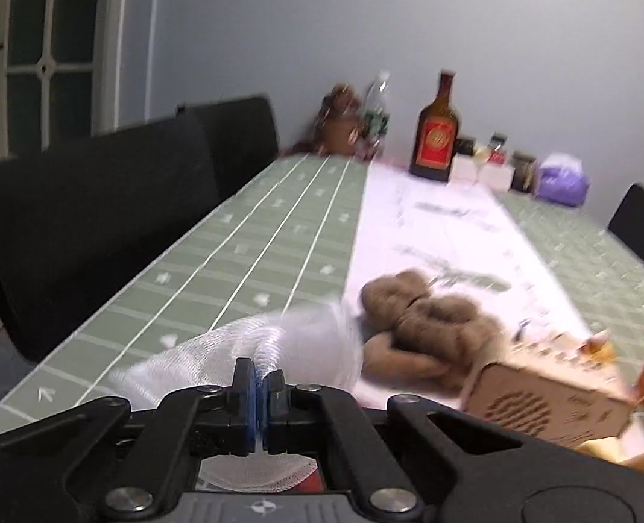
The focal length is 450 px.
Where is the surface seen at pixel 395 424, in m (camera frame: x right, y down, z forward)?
(0.017, 0.035, 0.094)

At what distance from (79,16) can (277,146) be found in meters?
0.879

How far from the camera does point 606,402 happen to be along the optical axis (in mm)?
224

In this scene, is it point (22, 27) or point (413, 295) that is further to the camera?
point (22, 27)

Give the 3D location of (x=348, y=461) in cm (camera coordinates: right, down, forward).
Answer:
(0.5, 3.4, 7.1)

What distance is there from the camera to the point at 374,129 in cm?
106.6

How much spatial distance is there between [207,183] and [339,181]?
304 mm

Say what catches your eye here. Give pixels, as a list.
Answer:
- white mesh cloth [261,347]

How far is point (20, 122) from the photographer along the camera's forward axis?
52.53 inches

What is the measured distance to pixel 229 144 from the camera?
732mm

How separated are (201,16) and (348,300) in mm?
976

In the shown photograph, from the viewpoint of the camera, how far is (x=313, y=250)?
523 millimetres

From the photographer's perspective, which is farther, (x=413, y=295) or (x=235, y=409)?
(x=413, y=295)

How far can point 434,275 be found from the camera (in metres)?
0.517

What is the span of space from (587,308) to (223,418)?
54.7 cm

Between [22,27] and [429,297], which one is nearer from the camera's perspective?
[429,297]

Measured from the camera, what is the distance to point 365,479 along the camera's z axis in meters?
0.065

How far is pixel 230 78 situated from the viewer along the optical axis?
1.095 meters
